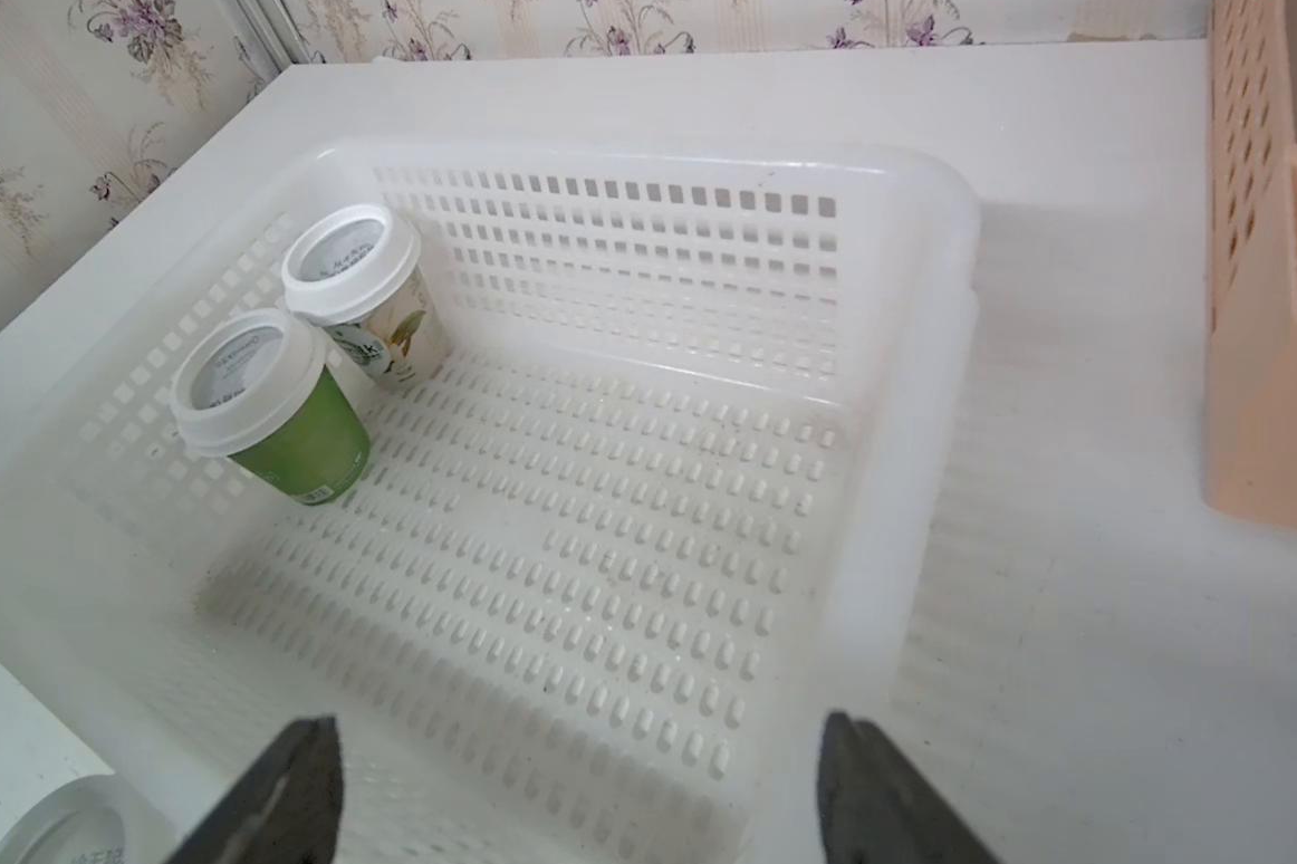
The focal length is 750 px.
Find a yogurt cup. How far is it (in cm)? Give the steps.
Position in the image: (353, 287)
Edge pixels: (307, 230), (449, 349)
Size in pixels = sqrt((449 - 307)^2 + (349 - 230)^2) = 185 px
Physical size: about 9.7 cm
Depth = focal length * physical size / size in pixels = 750 * 9.7 / 185 = 39.3 cm
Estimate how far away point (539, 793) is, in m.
0.265
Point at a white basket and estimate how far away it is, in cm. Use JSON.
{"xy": [606, 575], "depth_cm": 31.2}
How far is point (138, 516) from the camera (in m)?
0.353
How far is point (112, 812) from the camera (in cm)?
24.3
